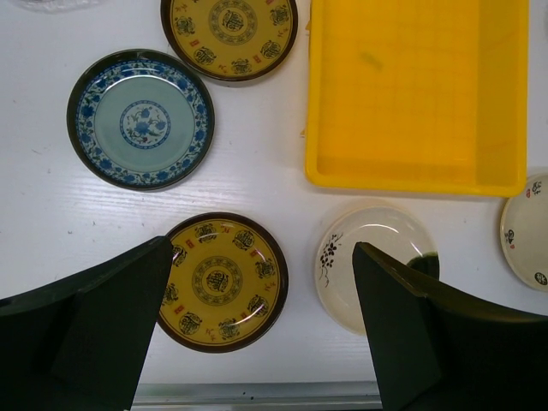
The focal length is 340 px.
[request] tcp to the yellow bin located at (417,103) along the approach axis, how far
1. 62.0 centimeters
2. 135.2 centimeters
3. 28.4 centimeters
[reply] 3.
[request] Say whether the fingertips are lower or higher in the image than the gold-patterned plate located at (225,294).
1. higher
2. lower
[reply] 1.
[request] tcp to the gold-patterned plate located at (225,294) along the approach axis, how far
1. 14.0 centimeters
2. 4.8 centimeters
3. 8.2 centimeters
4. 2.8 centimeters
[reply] 3.
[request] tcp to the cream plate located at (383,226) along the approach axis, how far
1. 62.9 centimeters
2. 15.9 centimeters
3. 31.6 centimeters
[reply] 2.
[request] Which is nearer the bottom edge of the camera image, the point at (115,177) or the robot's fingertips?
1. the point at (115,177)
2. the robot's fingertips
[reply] 2.
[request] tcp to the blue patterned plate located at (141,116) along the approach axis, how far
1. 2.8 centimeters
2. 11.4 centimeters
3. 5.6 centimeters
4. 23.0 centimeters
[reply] 4.
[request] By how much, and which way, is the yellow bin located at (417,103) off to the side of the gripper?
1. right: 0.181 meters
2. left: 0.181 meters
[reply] 1.
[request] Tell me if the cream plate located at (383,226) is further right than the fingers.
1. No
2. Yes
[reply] 2.
